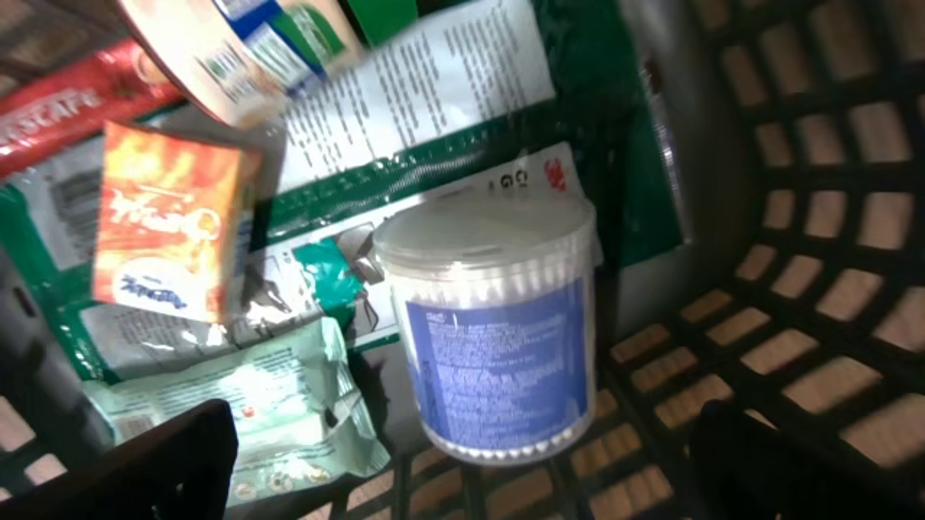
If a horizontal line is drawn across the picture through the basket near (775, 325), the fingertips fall below it.
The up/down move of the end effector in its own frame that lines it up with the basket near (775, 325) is 1.0 inches down.
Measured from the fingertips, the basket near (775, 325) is 5.5 inches away.
